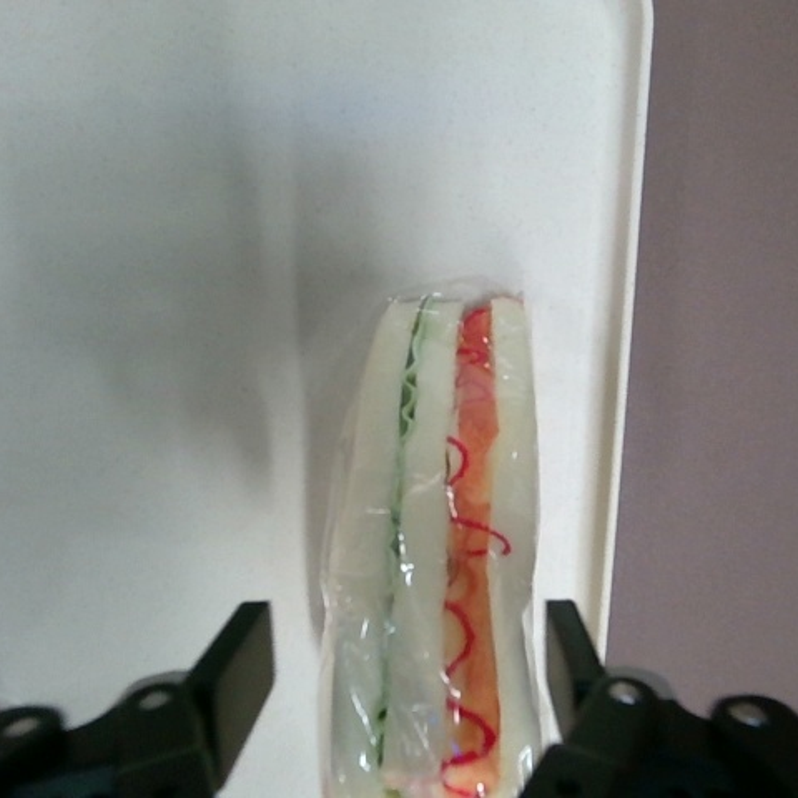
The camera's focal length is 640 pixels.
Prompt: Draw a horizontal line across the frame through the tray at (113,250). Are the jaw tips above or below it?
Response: Below.

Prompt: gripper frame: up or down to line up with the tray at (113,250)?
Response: Up.

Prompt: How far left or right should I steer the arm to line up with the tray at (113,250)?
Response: Left: 0.102 m.

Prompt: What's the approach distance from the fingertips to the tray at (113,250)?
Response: 0.066 m.

